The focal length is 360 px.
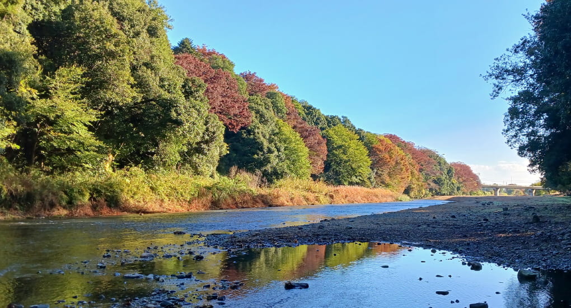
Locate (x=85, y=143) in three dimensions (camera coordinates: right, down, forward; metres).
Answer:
(-11.47, -0.60, 20.84)

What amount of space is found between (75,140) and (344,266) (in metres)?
18.9

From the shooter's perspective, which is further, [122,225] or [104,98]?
[104,98]

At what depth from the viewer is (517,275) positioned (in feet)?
19.8

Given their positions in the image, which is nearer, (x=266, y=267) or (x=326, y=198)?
(x=266, y=267)

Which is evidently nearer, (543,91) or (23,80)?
(543,91)

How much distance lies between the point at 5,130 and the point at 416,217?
64.6 ft

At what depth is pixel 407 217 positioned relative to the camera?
18688 millimetres

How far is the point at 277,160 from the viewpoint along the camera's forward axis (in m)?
46.8

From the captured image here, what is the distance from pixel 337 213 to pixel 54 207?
1612cm

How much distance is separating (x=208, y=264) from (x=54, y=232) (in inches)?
305

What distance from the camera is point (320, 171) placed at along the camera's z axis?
65.4 metres

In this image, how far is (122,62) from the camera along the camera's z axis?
2373cm

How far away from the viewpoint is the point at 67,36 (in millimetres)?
23000

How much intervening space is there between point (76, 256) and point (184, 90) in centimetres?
2368

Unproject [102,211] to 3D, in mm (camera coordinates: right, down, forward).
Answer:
(-9956, 3156, 19750)

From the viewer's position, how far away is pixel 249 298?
4.88m

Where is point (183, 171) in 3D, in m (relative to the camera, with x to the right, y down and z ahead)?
(-8.49, 1.47, 30.30)

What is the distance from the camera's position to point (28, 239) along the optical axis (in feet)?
32.7

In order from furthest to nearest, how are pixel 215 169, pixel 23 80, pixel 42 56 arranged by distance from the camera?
pixel 215 169
pixel 42 56
pixel 23 80

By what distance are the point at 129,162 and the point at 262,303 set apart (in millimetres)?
24737

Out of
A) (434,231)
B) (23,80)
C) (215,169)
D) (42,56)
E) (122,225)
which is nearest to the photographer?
(434,231)

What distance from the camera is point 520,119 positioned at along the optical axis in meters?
19.6
